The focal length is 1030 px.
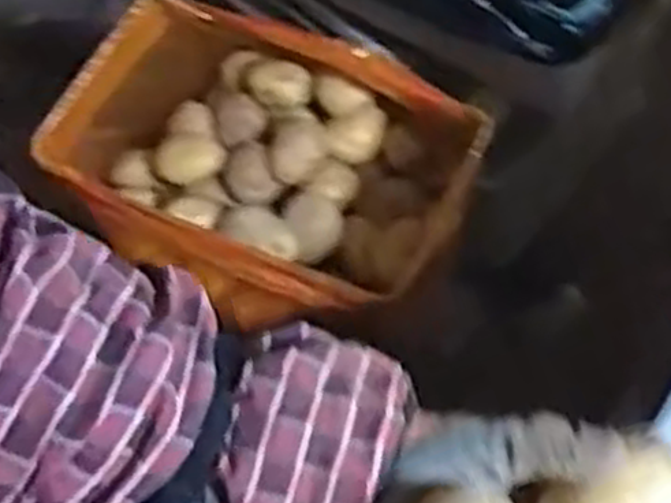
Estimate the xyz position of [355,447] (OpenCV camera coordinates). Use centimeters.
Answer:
(0.9, 7.6, 41.2)

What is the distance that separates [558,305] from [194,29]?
2.255 feet

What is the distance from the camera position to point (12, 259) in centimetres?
38.8

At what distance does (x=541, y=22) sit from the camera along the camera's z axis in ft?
2.634

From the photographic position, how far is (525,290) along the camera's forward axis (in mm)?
1367

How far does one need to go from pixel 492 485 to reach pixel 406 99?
49.5 centimetres

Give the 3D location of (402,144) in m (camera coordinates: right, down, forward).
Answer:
(0.060, -0.095, 0.904)

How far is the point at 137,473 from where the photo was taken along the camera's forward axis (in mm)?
396

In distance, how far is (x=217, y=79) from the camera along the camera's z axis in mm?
947

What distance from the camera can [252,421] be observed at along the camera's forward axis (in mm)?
409

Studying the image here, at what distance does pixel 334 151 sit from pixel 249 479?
52.5 cm

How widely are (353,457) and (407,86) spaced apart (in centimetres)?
48.9

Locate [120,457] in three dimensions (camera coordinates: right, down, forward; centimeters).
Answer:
(-7.7, 7.5, 39.8)

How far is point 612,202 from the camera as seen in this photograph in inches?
51.55

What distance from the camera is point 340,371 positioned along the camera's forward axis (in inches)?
16.63

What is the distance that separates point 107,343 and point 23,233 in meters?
0.051

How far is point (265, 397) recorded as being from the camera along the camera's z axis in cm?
41.2
